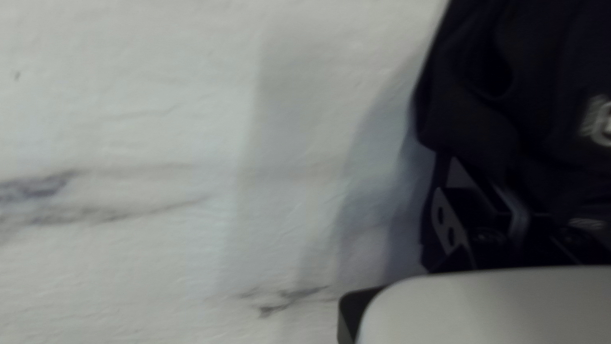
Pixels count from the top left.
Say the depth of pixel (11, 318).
Around 18.2cm.
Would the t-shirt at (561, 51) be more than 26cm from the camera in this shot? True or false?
False.
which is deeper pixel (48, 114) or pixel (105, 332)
Pixel (105, 332).
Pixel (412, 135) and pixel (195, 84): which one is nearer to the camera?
Pixel (195, 84).
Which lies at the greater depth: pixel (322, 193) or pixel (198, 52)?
Pixel (322, 193).
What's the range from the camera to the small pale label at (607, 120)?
Around 15.2cm.
